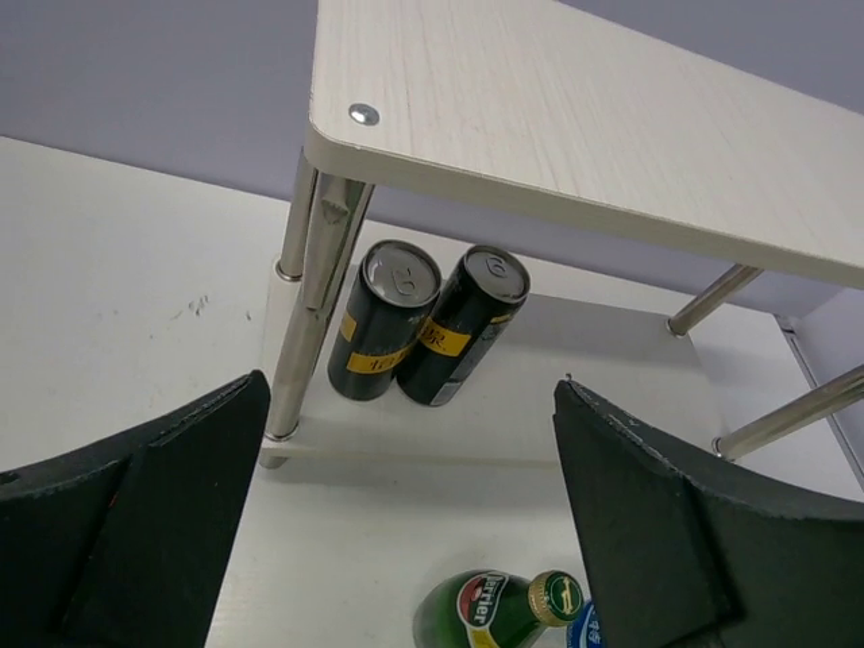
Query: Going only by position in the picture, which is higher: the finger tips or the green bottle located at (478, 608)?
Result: the finger tips
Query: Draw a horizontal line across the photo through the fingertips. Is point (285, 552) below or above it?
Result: below
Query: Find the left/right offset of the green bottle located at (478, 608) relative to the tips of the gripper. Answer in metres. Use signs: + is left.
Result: -0.037
